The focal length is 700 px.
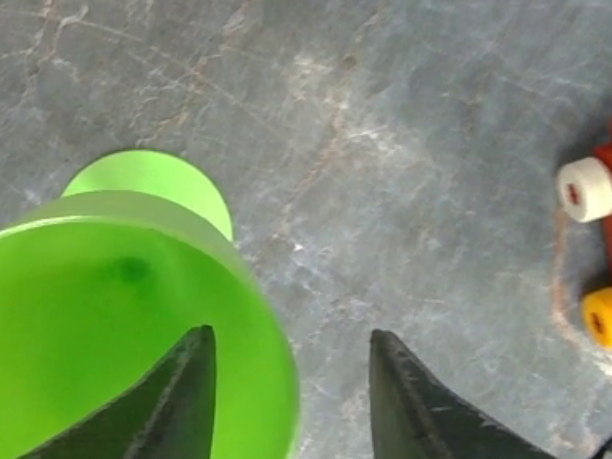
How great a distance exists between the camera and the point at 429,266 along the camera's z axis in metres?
0.319

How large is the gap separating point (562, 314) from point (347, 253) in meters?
0.113

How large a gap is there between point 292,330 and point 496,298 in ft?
0.322

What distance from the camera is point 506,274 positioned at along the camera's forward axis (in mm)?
326

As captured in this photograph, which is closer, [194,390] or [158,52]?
[194,390]

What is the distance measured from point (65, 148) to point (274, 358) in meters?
0.174

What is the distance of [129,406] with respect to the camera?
0.097 meters

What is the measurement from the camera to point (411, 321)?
1.061ft

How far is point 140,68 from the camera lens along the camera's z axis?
11.07 inches

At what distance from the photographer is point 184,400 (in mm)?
104

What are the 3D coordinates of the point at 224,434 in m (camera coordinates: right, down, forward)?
(-0.019, 0.048, 0.162)

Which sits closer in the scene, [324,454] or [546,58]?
[546,58]

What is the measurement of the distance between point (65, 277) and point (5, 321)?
0.075 feet

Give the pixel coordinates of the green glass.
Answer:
(47,335)

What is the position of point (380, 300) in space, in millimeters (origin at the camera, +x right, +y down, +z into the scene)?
(34, 33, 319)

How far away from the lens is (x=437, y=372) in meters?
0.331

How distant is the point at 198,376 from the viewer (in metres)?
0.120

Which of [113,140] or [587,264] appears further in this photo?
[587,264]
